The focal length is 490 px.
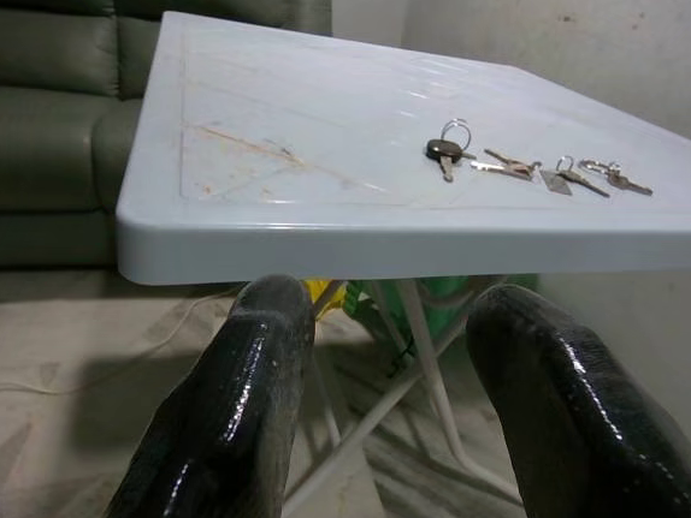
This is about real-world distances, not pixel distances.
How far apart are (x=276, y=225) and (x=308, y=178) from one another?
0.073 m

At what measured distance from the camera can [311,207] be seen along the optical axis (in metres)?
0.319

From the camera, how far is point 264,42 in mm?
794

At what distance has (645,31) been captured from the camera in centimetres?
97.1

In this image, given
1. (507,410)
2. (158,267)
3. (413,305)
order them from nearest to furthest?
(507,410) < (158,267) < (413,305)

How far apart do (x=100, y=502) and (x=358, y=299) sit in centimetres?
75.4

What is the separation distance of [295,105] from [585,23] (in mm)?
935

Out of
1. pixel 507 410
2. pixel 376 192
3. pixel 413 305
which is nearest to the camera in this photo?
pixel 507 410

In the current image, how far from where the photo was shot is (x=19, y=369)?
105.7cm

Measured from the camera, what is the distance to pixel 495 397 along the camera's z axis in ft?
0.298

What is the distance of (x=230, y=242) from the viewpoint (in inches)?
11.41

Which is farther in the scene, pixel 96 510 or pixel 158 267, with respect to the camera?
pixel 96 510

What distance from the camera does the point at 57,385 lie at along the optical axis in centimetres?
104.1

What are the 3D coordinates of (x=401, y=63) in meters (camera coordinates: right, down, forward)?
(0.100, -0.349, 0.871)

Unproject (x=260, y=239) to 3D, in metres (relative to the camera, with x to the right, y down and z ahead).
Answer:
(-0.051, -0.012, 0.295)

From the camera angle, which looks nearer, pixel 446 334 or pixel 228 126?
pixel 228 126

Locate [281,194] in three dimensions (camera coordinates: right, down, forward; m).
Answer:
(-0.042, -0.043, 0.325)

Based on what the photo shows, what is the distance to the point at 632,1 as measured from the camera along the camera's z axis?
99.9 centimetres

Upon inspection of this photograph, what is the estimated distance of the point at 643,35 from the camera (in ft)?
3.203

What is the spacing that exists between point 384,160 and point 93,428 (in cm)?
87.5

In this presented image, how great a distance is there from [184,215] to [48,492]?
2.776 feet

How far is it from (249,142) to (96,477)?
2.622 ft

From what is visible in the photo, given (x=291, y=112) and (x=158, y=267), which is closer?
(x=158, y=267)
